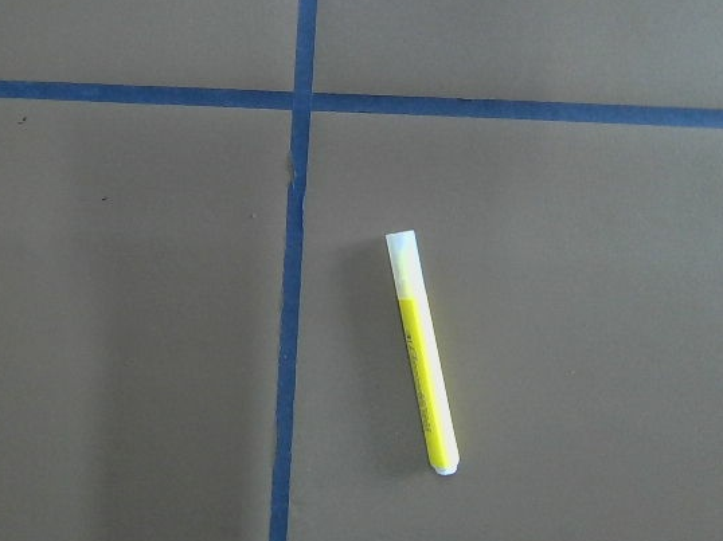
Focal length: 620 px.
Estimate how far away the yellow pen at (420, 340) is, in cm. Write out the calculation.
Real size ~ 13.5 cm
Endpoints: (399, 232), (447, 474)
Size in pixels = sqrt((447 - 399)**2 + (474 - 232)**2) = 247 px
Depth = focal length * real size / size in pixels = 620 * 13.5 / 247 = 33.9 cm
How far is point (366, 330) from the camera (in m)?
0.35
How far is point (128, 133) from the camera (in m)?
0.35
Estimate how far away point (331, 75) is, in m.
0.35
